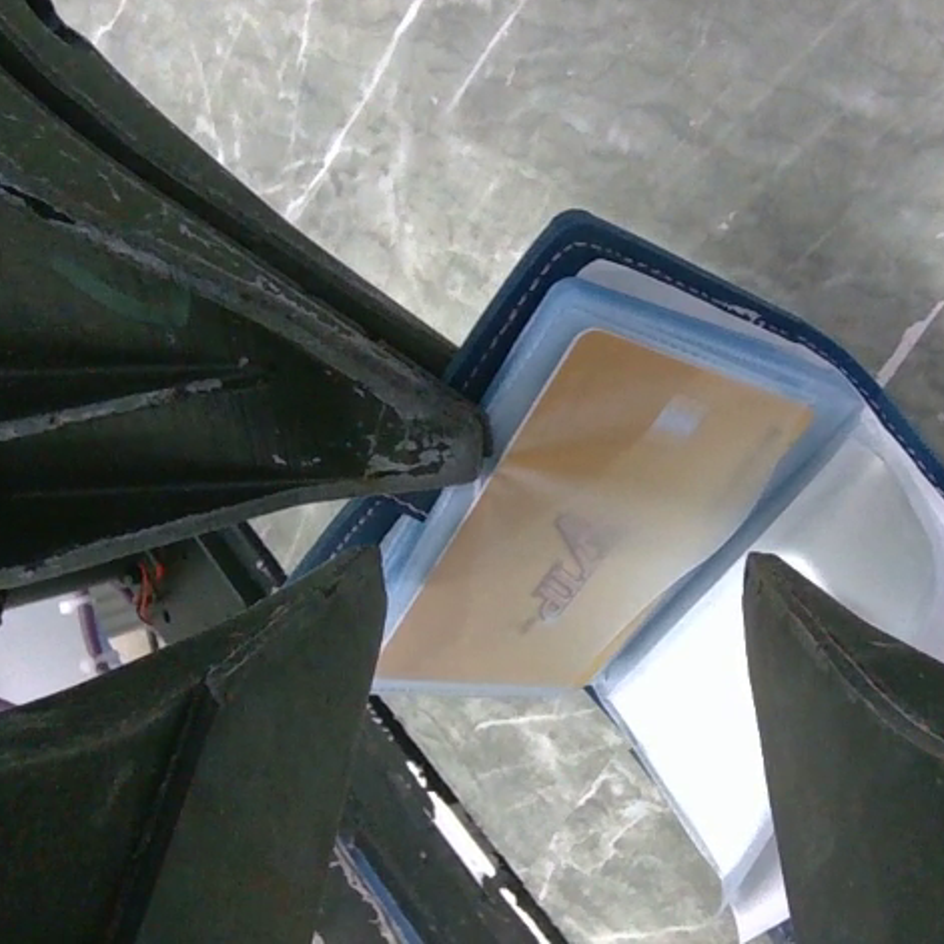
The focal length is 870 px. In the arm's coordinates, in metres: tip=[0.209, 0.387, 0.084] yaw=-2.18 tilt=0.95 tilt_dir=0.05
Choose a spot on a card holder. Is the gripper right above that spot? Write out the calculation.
Card holder: pixel (862, 514)
Where the gripper would land: (666, 532)
Error right in the picture ≈ 0.029 m
Error up in the picture ≈ 0.003 m
Picture right, in the arm's axes = (cos(yaw), sin(yaw)) = (cos(-2.18), sin(-2.18)) = (-0.572, -0.820)
Picture up, in the arm's axes = (-sin(yaw), cos(yaw)) = (0.820, -0.572)
Move = error right · picture right + error up · picture up = 0.029 · (-0.572, -0.820) + 0.003 · (0.820, -0.572) = (-0.014, -0.025) m
New position = tip + move = (0.209, 0.387) + (-0.014, -0.025) = (0.195, 0.362) m
Distance to move = √((-0.014)² + (-0.025)²) = 0.029 m
Lined up (within 0.02 m)? 0.029 ≥ 0.02, so no
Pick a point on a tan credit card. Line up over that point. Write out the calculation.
Tan credit card: pixel (650, 443)
Where the gripper would land: (666, 532)
Error right in the picture ≈ 0.007 m
Error up in the picture ≈ 0.020 m
Picture right, in the arm's axes = (cos(yaw), sin(yaw)) = (cos(-2.18), sin(-2.18)) = (-0.572, -0.820)
Picture up, in the arm's axes = (-sin(yaw), cos(yaw)) = (0.820, -0.572)
Move = error right · picture right + error up · picture up = 0.007 · (-0.572, -0.820) + 0.020 · (0.820, -0.572) = (0.012, -0.017) m
New position = tip + move = (0.209, 0.387) + (0.012, -0.017) = (0.221, 0.370) m
Distance to move = √(0.012² + (-0.017)²) = 0.021 m
Lined up to begin with (within 0.02 m)? 0.021 ≥ 0.02, so no
